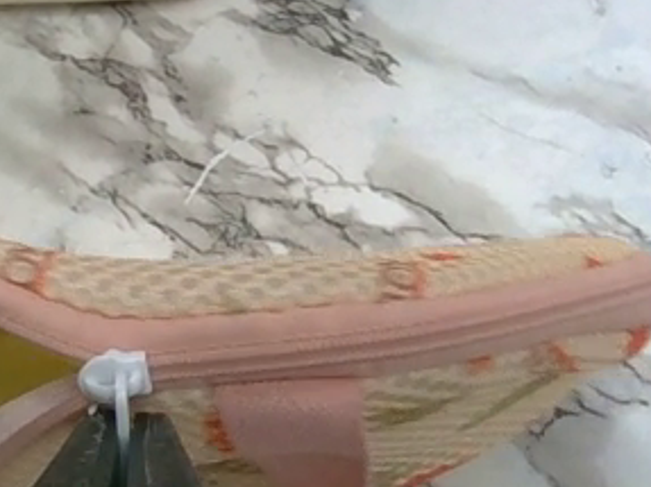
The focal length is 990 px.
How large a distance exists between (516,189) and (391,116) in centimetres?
5.1

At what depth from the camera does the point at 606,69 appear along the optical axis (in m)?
0.369

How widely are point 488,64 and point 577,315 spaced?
0.226m

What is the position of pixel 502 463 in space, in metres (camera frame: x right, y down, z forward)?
(0.050, 0.064, 0.291)

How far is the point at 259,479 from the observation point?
0.502 feet

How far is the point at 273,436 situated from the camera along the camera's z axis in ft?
0.473

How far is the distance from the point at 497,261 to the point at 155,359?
0.056 m

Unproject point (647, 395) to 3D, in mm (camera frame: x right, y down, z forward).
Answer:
(93, 45, 303)

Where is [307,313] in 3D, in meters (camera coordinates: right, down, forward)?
(-0.003, 0.010, 0.139)

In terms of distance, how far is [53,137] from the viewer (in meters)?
0.360

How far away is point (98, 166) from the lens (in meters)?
0.351

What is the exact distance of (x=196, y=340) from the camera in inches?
5.34

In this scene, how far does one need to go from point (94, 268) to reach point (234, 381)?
0.090 feet

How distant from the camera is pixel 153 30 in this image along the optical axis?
1.268 feet

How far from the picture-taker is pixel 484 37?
37.9 centimetres

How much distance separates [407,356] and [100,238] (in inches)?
8.32

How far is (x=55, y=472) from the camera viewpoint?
0.111m
